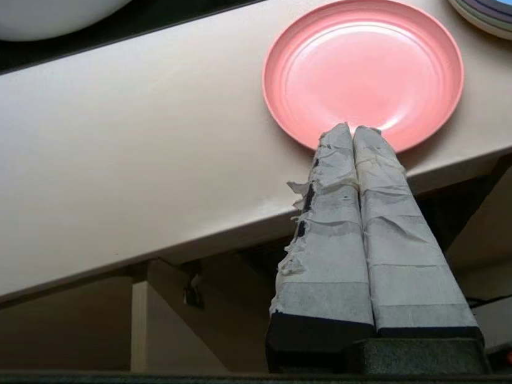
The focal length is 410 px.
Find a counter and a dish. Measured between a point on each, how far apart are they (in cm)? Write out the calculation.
Counter: pixel (105, 140), depth ≈ 43.5 cm
Dish: pixel (363, 69), depth ≈ 43.9 cm
Gap across the image ≈ 28.9 cm
Depth gap = 43.9 - 43.5 = 0.4 cm
Total distance = √(gap across the image² + depth gap²) = √(28.9² + 0.4²) = 28.9 cm
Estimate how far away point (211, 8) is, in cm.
50.3
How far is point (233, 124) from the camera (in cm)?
42.8
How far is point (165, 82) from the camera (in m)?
0.461
